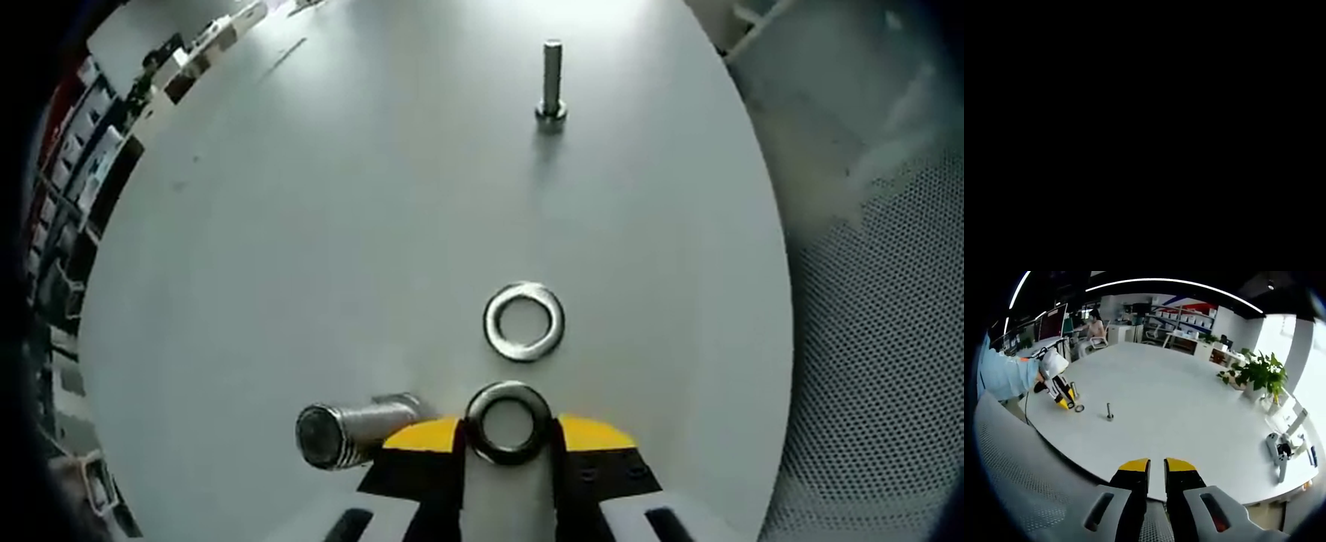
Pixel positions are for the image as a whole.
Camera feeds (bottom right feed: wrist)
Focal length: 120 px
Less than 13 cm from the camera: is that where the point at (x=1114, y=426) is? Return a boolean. false
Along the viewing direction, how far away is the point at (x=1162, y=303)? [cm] 418.0
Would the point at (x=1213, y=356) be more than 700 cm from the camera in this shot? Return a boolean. false
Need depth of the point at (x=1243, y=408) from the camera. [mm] 489
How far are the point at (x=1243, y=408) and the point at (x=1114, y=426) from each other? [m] 0.604
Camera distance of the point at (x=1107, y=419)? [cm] 33.2
